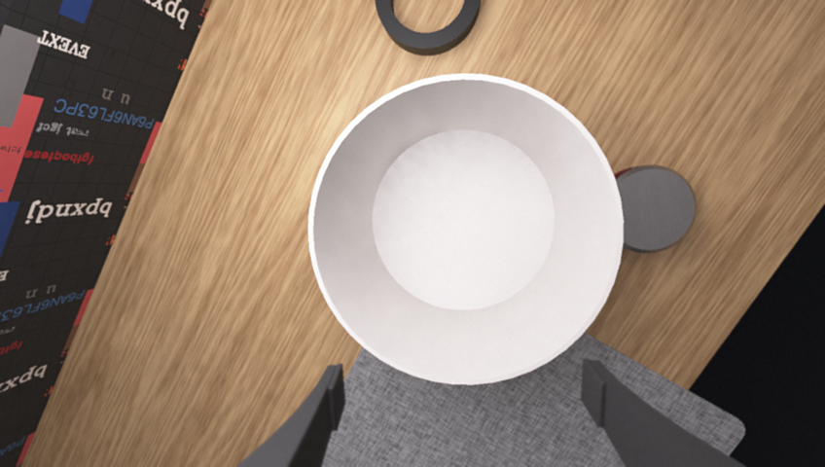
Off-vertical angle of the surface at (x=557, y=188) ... 10 degrees
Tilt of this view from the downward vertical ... 10 degrees
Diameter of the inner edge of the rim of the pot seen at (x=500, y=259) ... 23.8 centimeters
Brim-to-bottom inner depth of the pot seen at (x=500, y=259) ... 12.3 centimeters
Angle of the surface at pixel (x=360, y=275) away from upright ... 10 degrees
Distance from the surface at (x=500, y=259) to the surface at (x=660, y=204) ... 15.9 centimeters
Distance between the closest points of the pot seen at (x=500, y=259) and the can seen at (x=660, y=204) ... 3.2 centimeters
